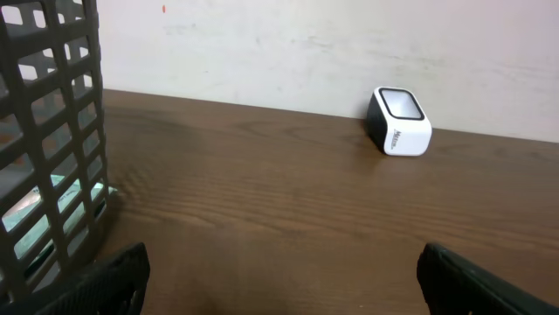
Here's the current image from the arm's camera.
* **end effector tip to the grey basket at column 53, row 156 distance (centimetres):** 16.1
